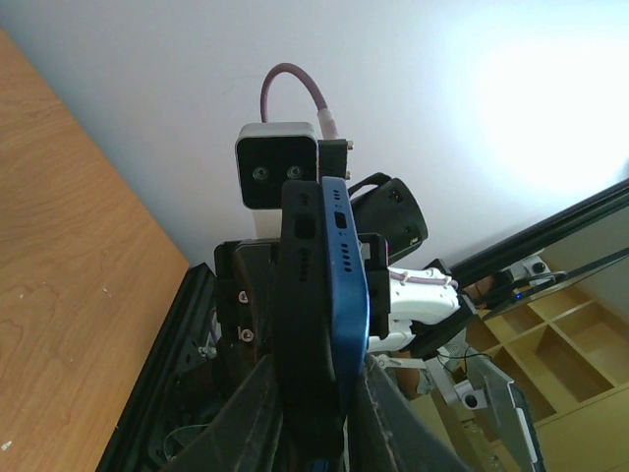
1. From the camera, how far is the surface at <363, 231>? Use millimetres. Format: JSON
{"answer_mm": 291}
2. Tell me how far into the scene the surface at <456, 90> sits, measured from the camera. Use millimetres. Format: JSON
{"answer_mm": 656}
3. Q: distance between the surface at <192, 38> and the surface at <62, 79>? Use millimetres. Format: JSON
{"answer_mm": 217}
